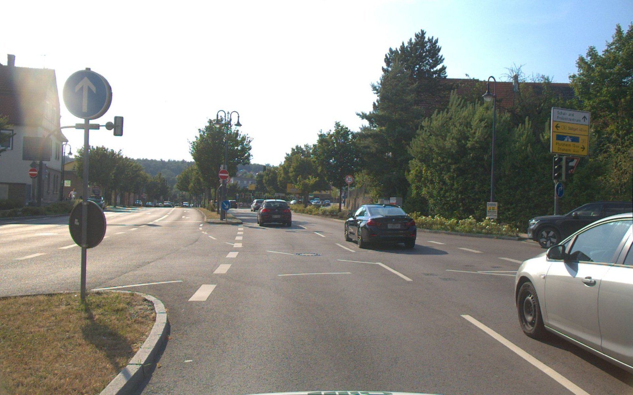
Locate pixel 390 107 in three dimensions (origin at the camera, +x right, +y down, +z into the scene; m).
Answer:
(5.51, -6.58, 42.43)

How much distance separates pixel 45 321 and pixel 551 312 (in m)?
5.58

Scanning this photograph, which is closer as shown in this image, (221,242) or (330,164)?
(221,242)

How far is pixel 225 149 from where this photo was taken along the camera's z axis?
4218 cm

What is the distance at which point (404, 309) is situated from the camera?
7.46 m

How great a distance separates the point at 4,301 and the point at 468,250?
12.7m

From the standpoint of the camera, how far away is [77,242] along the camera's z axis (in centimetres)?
1769

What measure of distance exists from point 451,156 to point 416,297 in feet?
71.8

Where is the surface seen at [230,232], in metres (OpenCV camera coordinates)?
(-4.04, 1.62, 23.71)

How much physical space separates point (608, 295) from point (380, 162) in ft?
119

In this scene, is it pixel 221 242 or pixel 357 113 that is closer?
pixel 221 242

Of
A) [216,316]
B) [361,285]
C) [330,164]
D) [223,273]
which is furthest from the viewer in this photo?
[330,164]

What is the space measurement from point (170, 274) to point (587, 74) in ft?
122

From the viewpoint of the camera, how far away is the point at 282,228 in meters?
27.1

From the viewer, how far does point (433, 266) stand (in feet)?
40.3

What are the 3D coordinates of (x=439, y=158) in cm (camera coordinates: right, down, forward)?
(675, -193, 3043)

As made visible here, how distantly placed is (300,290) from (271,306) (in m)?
1.29

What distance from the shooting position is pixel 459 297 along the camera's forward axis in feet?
27.7

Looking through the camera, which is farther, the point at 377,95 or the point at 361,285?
the point at 377,95

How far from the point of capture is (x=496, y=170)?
2683 centimetres

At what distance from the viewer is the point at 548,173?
24.1 metres

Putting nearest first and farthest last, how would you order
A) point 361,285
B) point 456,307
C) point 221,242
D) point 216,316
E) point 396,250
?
point 216,316 → point 456,307 → point 361,285 → point 396,250 → point 221,242

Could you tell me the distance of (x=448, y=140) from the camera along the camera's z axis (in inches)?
1110
